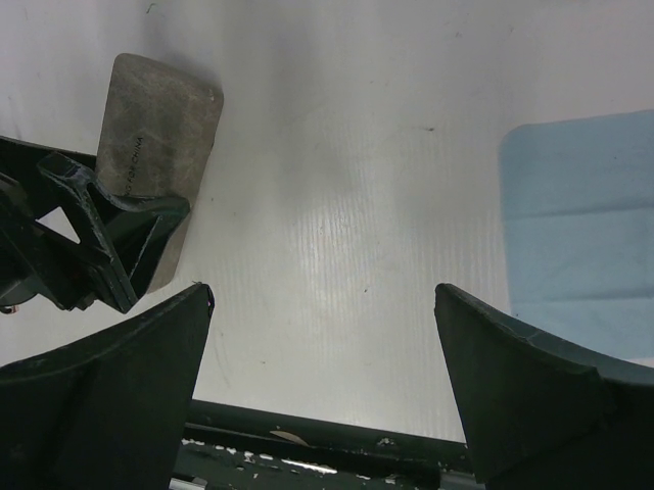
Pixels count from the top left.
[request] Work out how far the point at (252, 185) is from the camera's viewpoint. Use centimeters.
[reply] 27.7 cm
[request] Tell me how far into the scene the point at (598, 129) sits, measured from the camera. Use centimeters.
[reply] 20.2 cm
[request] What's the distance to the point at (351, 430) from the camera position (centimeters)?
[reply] 30.2 cm
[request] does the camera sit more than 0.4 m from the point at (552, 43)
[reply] Nope
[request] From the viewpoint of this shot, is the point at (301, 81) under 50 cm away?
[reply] Yep
